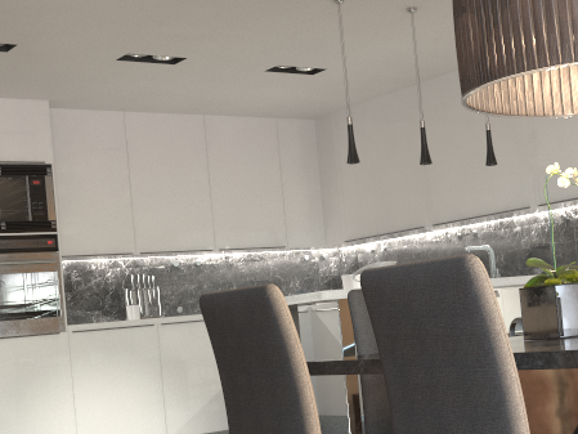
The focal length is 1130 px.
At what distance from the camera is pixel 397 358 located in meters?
2.18

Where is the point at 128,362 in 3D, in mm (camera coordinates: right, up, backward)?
(-1072, -999, -8103)

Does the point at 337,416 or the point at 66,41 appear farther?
the point at 337,416

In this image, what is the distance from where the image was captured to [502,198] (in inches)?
292

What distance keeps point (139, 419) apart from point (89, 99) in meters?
2.19

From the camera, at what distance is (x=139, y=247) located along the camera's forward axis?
336 inches

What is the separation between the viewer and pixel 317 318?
28.8 ft

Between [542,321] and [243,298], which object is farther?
[542,321]

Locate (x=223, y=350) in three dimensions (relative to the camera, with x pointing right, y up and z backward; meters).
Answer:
(-0.15, -0.32, -2.78)

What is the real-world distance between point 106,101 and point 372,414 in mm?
5003

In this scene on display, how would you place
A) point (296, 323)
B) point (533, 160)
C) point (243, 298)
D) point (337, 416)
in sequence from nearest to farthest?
point (243, 298)
point (296, 323)
point (533, 160)
point (337, 416)

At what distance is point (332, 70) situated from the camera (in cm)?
759

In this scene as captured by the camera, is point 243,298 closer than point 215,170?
Yes

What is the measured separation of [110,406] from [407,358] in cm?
611

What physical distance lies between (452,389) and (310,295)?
3.01m

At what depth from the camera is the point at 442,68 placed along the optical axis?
304 inches

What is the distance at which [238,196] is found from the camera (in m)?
8.97

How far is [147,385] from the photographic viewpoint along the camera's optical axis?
26.7ft

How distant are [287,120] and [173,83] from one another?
170 centimetres

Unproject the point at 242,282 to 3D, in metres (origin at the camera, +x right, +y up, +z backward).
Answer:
(-0.35, -0.52, -9.27)

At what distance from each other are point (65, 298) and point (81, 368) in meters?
0.78

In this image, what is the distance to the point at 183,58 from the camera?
23.3ft

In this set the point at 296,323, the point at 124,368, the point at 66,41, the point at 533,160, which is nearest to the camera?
the point at 296,323
